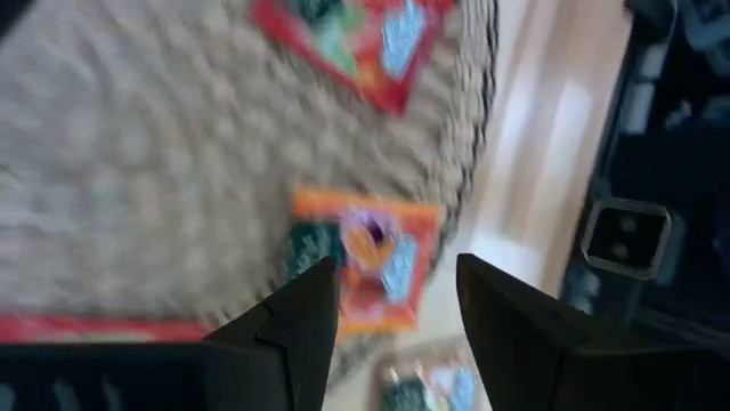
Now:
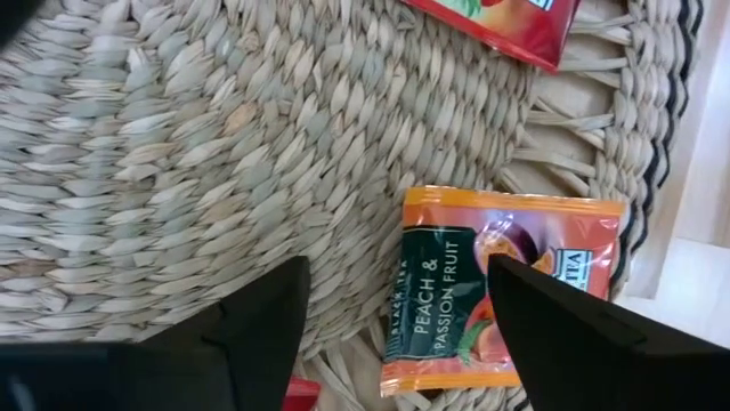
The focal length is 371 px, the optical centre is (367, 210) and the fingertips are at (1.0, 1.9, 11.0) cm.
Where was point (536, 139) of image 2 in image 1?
[389, 160]
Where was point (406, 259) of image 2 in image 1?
[295, 238]
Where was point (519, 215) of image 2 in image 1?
[372, 212]
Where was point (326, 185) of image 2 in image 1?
[235, 182]
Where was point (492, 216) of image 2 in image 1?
[354, 212]
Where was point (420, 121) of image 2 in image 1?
[310, 141]
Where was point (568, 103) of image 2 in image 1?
[411, 138]
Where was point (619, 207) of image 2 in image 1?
[438, 210]
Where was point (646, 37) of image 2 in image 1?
[461, 101]
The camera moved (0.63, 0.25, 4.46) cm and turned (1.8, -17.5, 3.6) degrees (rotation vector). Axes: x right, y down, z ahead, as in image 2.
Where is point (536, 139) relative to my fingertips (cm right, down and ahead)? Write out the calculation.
Same point in image 1: (389, 160)
Lens distortion: small
Corrected for the turn = (389, 160) rotated by (-1.8, 17.5, -3.6) degrees = (505, 164)
Disparity in x = 505 - 536 = -31 px
Pixels from centre = 505 - 367 = 138 px
Depth = (focal length × move right - pixels from centre × move ahead) / disparity = (371 × 0.63 - 138 × 4.46) / (-31) = (233.73 - 615.48) / (-31) = -381.75 / (-31) = 12.3 cm
Right of the camera = (x - centre x) × depth / focal length = (536 - 367) × 12.3 / 371 = 5.6 cm
Down from the camera = (y - centre y) × depth / focal length = (139 - 210) × 12.3 / 371 = -2.4 cm
Offset = (right, down, depth) - fingertips = (5.6, -2.4, 12.3) - (1.0, 1.9, 11.0) = (4.6, -4.3, 1.3) cm
Between the fingers? no
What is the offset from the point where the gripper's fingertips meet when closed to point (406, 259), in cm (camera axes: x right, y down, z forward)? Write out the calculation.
Same point in image 1: (295, 238)
Lens distortion: small
Corrected for the turn = (295, 238) rotated by (-1.8, 17.5, -3.6) degrees = (412, 250)
Disparity in y = 250 - 259 = -9 px, too small to triangulate
Depth ≈ 10.7 cm
Right of the camera = (x - centre x) × depth / focal length = (406 - 367) × 10.7 / 371 = 1.1 cm
Down from the camera = (y - centre y) × depth / focal length = (259 - 210) × 10.7 / 371 = 1.4 cm
Offset = (right, down, depth) - fingertips = (1.1, 1.4, 10.7) - (1.0, 1.9, 11.0) = (0.1, -0.5, -0.3) cm
Between the fingers? yes
